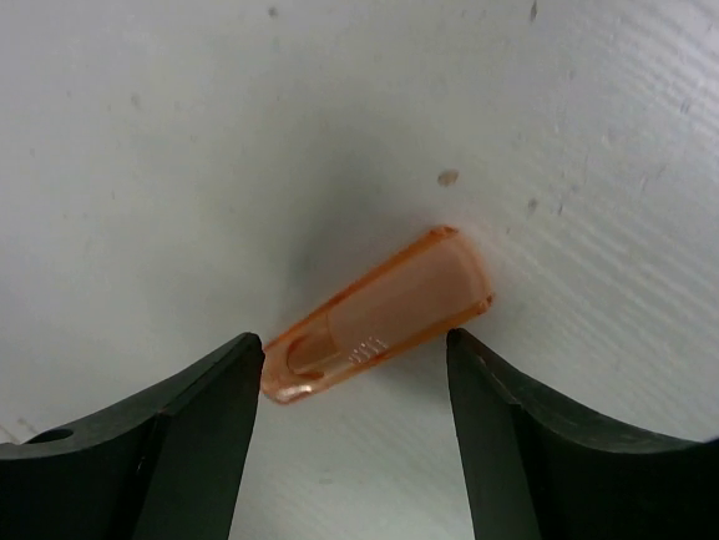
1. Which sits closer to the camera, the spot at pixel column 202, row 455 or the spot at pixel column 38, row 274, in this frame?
The spot at pixel column 202, row 455
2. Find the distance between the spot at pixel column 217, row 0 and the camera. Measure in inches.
5.8 inches
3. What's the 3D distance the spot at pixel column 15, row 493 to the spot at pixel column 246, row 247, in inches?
4.7 inches
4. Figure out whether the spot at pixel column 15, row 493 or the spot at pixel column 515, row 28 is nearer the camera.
The spot at pixel column 15, row 493
